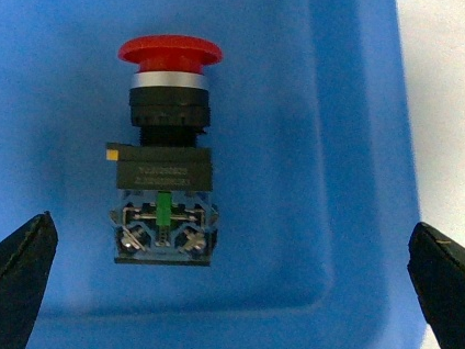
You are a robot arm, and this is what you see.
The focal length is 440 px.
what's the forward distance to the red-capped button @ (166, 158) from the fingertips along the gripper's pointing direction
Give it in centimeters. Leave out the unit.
4
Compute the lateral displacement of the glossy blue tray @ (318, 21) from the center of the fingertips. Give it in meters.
right 0.05
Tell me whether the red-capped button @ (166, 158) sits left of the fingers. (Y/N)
Y
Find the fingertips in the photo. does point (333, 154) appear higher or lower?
higher
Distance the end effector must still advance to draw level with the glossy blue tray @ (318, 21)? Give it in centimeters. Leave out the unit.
10
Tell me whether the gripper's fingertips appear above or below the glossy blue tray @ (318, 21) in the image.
below
